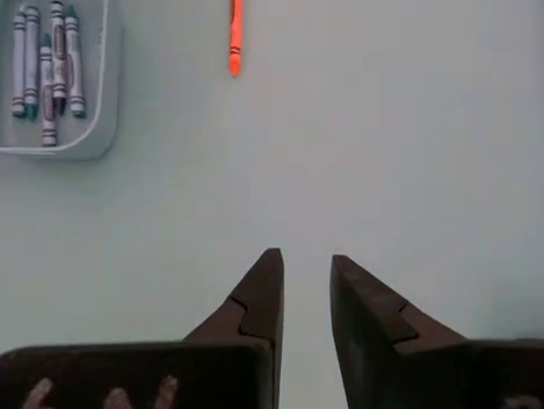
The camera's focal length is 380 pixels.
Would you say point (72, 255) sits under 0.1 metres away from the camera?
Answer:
No.
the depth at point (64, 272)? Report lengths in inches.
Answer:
About 11.0 inches from the camera.
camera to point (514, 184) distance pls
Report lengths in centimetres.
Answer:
Somewhere near 30.4 centimetres.
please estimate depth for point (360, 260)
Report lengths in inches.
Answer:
11.4 inches or so.
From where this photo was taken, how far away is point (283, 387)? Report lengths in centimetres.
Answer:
Roughly 27.3 centimetres from the viewpoint.
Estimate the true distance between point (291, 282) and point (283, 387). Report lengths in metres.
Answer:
About 0.075 metres, straight-line.
